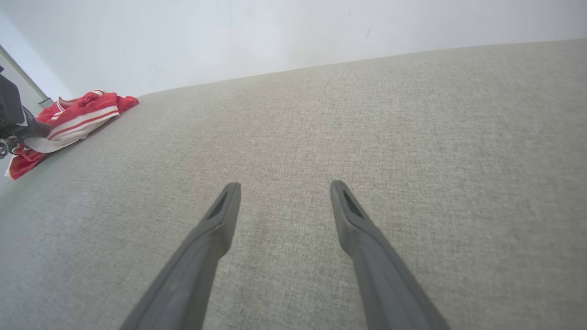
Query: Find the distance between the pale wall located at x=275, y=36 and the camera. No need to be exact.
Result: roughly 19 in
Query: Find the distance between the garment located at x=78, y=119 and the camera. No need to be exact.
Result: roughly 13 in
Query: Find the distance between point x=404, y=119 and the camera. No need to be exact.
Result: roughly 6 in
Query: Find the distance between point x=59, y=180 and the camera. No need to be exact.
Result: roughly 10 in
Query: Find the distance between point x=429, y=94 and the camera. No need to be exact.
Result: roughly 7 in
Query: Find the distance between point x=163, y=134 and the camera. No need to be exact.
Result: roughly 10 in
